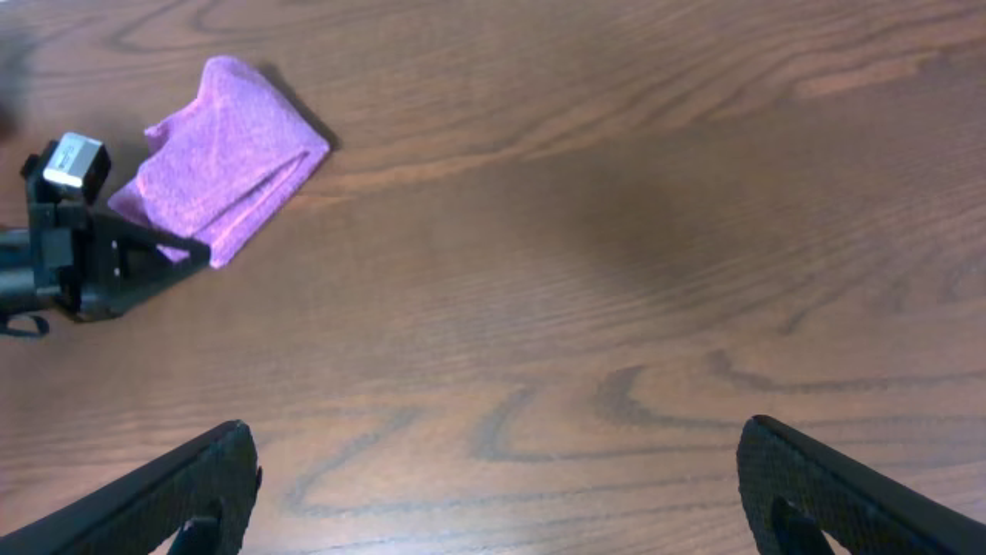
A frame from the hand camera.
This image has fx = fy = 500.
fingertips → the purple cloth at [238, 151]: 389 mm
